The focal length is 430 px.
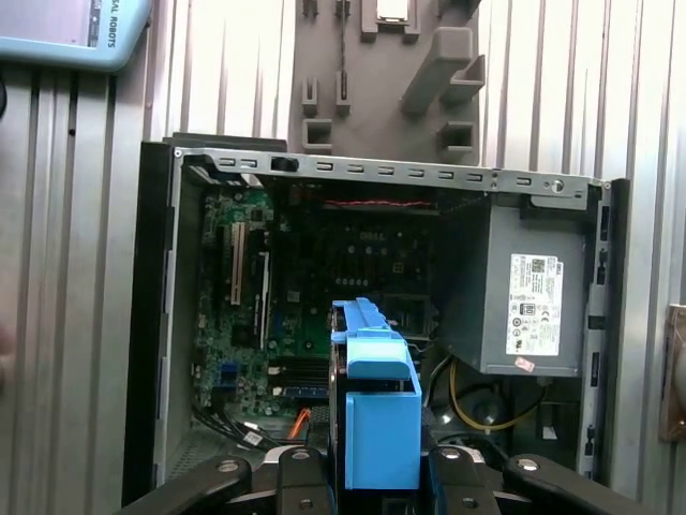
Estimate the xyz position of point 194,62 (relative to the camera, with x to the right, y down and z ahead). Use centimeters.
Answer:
(-16.2, -22.1, 46.8)

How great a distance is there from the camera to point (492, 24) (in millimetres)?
490

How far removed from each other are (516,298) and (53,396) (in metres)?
0.48

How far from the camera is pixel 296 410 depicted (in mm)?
450

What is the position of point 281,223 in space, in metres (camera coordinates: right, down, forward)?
(-0.063, -0.041, 0.454)

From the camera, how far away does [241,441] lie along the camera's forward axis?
395 mm

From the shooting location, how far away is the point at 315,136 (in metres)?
0.45

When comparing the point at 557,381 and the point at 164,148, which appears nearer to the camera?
the point at 164,148

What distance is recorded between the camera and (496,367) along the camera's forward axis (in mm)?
327

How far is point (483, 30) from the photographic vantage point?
1.604ft

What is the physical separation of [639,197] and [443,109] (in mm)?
260

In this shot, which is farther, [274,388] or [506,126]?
[506,126]

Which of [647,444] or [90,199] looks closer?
[90,199]

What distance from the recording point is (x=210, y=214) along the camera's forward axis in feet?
1.48

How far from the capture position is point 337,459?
0.380ft

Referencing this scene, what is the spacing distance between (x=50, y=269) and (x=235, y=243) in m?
0.21

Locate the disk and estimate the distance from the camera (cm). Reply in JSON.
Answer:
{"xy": [375, 430], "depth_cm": 11.3}

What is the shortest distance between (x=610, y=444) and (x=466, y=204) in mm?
219
